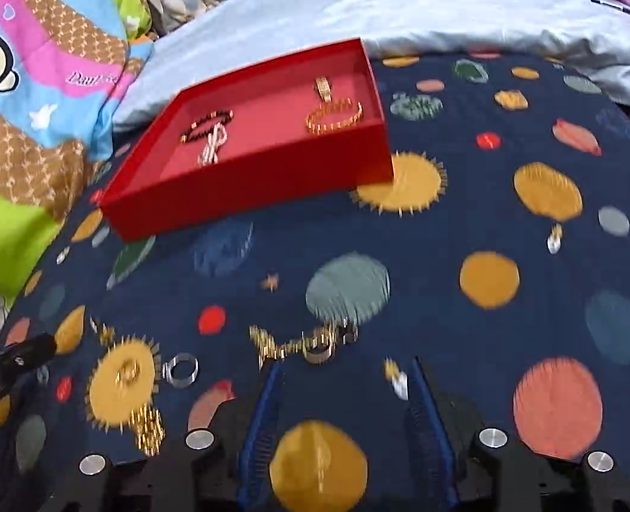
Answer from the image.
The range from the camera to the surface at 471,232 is 0.212m.
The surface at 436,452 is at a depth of 0.075m.
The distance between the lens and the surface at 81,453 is 0.182m.
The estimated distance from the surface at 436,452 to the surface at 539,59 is 0.500m.
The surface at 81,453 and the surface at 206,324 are 0.128m apart.
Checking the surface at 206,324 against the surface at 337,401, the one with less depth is the surface at 337,401.
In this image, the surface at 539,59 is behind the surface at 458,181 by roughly 0.126m.
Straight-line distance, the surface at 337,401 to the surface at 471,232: 0.128m.
